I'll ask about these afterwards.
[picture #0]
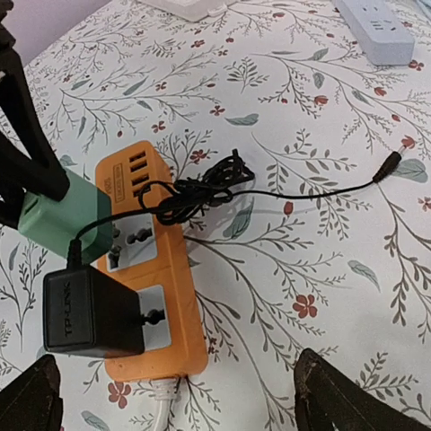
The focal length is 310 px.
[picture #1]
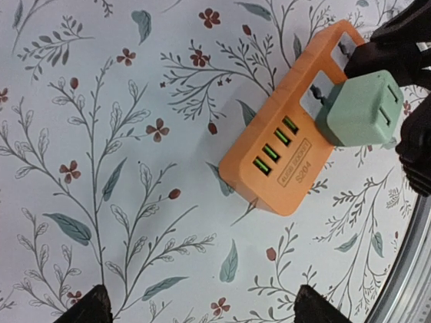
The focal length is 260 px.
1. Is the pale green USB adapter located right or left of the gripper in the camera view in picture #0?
left
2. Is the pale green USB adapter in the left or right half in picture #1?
right
